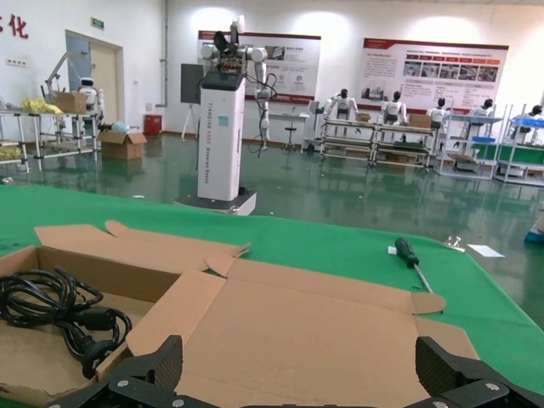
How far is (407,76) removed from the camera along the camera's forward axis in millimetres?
6123

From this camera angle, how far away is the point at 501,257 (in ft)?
9.076

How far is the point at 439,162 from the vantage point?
587.2 cm

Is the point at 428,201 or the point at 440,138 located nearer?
the point at 428,201

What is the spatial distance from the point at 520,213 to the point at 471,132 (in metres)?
2.245

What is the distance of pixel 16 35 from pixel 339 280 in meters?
5.881

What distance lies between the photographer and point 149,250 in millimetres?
566

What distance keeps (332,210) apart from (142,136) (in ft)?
11.812

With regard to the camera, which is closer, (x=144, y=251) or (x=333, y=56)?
(x=144, y=251)

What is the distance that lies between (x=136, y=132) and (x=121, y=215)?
5.169 metres

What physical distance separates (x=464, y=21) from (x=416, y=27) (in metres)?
0.797

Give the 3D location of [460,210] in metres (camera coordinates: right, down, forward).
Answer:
(2.216, 0.053, 3.933)

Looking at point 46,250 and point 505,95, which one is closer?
point 46,250

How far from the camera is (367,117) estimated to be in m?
6.159

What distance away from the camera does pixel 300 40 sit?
622.3cm

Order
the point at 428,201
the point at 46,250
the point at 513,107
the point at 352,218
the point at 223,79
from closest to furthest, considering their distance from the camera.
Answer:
1. the point at 46,250
2. the point at 223,79
3. the point at 352,218
4. the point at 428,201
5. the point at 513,107

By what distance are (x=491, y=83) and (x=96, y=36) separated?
22.612ft

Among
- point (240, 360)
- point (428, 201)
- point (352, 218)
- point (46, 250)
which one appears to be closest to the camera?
point (240, 360)

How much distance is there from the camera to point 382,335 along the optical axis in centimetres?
39.0

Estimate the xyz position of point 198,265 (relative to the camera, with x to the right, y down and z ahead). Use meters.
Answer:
(-0.116, 0.092, 0.515)

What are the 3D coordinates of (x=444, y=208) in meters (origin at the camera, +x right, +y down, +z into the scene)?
(2.049, 0.033, 3.966)

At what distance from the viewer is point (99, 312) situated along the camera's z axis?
37.4 cm

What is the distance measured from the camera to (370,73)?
20.490 feet
